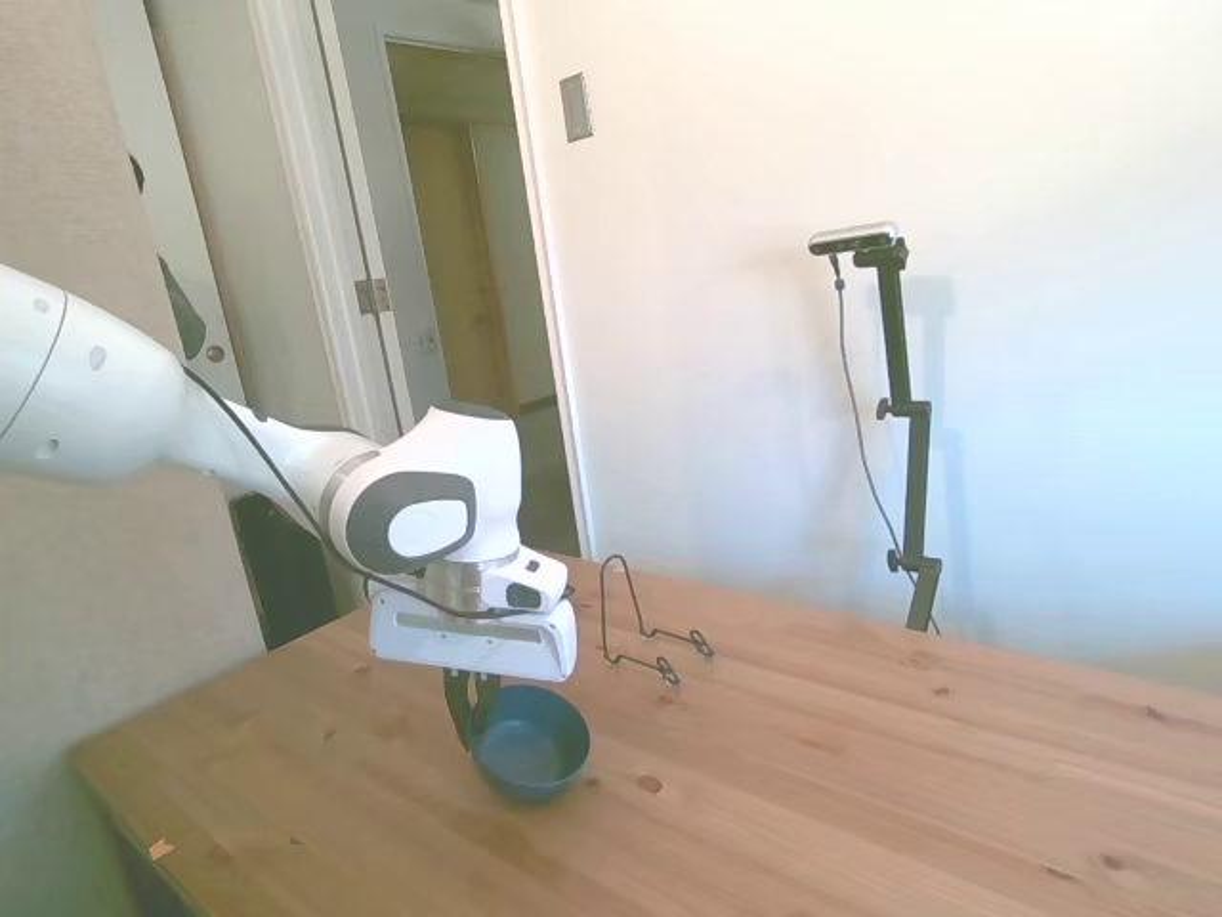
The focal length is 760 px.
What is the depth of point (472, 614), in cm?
68.6
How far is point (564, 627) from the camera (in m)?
0.683
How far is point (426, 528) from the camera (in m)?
0.596
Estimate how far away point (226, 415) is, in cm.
58.6
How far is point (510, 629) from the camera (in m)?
0.701
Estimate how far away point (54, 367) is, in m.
0.407
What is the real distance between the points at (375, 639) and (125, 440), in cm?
34.4
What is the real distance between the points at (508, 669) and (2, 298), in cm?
47.7
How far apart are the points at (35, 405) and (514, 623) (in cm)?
40.9
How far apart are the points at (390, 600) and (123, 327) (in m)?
0.347
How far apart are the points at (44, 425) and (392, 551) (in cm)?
23.8
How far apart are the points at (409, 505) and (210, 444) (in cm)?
16.0
